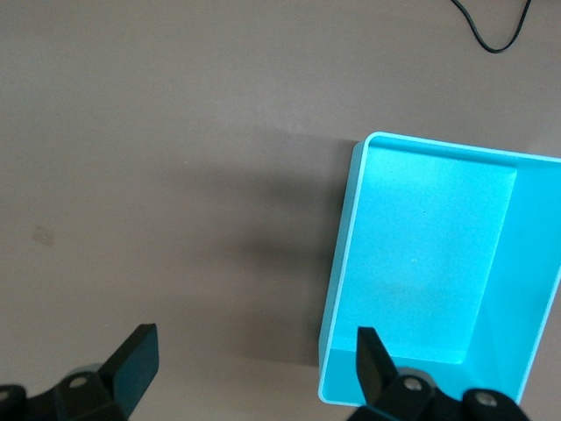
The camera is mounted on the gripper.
In three-dimensional space, how far apart are the thin wall seen at x=341, y=255 and point x=164, y=188 in m? Somewhere around 0.250 meters.
Guess how far the thin wall seen at x=341, y=255 is from the lens. Use m. The thin wall seen at x=341, y=255 sits about 0.396 meters away.
depth of point x=164, y=188
Use m. About 0.456 meters from the camera.
Range to point x=69, y=104 in m? It's 0.436 meters away.
